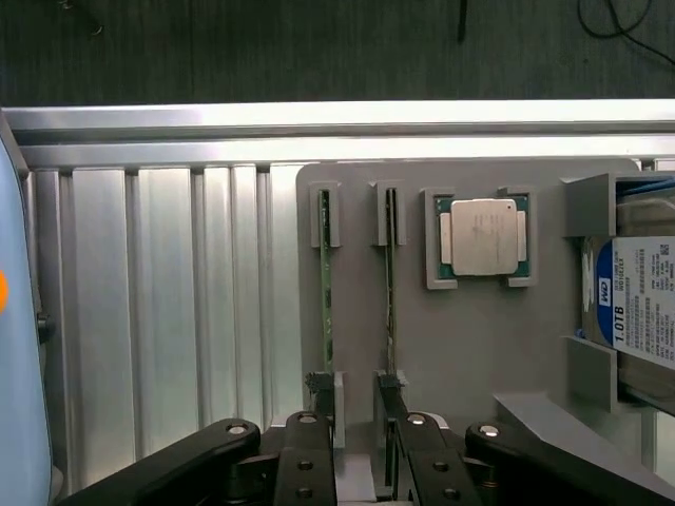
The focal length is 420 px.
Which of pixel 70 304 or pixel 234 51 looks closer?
pixel 70 304

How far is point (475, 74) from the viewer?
109.7cm

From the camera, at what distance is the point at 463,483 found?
0.078 metres

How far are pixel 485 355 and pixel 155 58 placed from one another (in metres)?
1.139

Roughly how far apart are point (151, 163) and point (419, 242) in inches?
6.60

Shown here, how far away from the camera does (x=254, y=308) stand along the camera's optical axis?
0.832 feet

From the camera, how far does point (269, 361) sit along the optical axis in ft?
0.833

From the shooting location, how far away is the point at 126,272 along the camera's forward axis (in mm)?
250

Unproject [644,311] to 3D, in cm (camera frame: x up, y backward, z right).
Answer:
(-2.6, -19.6, 14.7)

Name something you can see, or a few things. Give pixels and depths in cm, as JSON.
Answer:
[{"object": "blue-labelled hard drive", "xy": [643, 305], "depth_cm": 19.7}, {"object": "grey tray", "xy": [464, 336], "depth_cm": 24.8}, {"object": "silver-topped processor", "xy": [482, 238], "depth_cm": 23.4}]

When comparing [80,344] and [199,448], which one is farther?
[80,344]

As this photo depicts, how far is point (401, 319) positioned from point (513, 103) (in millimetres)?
150

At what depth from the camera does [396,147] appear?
0.254 metres

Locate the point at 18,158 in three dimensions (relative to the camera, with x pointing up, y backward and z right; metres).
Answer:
(0.054, -0.222, -0.172)

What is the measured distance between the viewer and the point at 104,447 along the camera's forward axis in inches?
9.94

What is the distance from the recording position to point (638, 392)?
0.202 m

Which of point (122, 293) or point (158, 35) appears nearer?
point (122, 293)

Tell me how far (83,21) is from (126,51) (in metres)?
0.107
